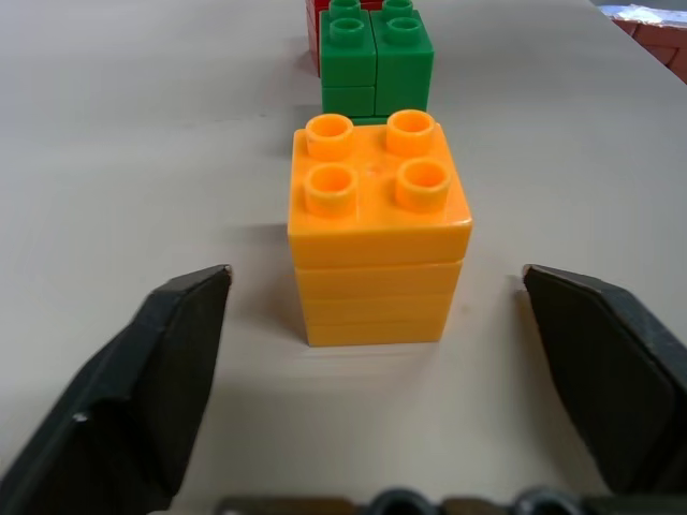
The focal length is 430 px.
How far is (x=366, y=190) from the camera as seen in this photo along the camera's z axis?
0.076m

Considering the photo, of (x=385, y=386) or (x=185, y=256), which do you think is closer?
(x=385, y=386)

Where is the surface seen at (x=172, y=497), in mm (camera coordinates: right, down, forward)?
(-28, 39, 68)

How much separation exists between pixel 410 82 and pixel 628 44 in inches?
5.66

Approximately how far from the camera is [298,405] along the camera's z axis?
8.6 cm

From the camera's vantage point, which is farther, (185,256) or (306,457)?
(185,256)

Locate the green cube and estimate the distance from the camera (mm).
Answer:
(370, 59), 113 mm

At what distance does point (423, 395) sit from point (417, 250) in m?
0.033

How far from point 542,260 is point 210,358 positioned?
8.4cm

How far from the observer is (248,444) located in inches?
3.14

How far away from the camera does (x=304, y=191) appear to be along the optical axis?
77mm

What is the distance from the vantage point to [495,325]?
9.7cm

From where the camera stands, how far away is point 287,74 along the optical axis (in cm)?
17.6

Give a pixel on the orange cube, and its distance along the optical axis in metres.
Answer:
(378, 214), 0.072 metres

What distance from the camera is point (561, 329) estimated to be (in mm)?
85

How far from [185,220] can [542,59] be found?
166 millimetres

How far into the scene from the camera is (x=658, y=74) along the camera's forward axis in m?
0.174

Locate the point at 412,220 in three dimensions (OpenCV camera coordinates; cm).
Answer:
(1.2, -0.6, 7.1)
